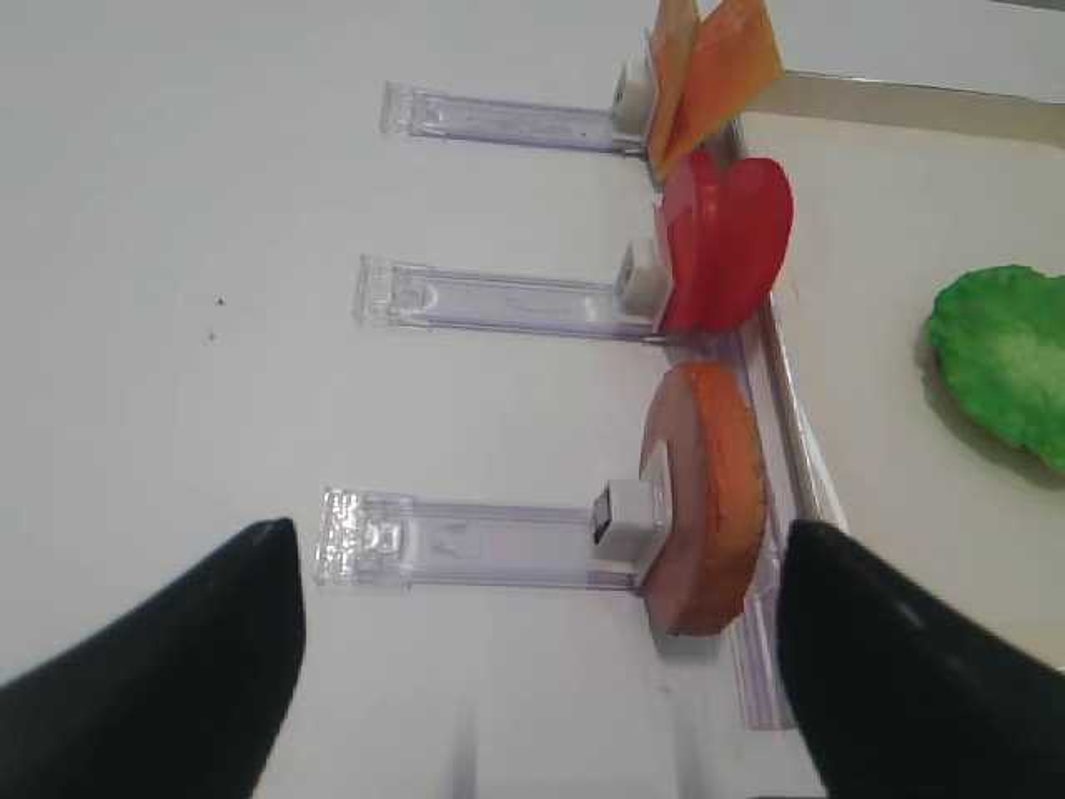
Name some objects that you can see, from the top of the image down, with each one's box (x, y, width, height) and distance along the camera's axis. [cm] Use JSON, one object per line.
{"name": "orange toy cheese slice", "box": [651, 0, 133, 180], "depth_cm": 41.6}
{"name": "white tray", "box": [742, 75, 323, 592], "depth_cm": 48.0}
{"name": "clear plastic rail", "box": [381, 82, 265, 74], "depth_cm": 47.0}
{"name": "red toy tomato slice", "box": [661, 150, 133, 185], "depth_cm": 35.0}
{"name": "clear plastic rail", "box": [354, 256, 308, 85], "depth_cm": 39.3}
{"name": "green toy lettuce", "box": [927, 265, 138, 208], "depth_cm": 39.7}
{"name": "brown toy patty", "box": [641, 361, 126, 275], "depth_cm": 25.4}
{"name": "clear plastic rail", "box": [315, 489, 319, 100], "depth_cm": 31.9}

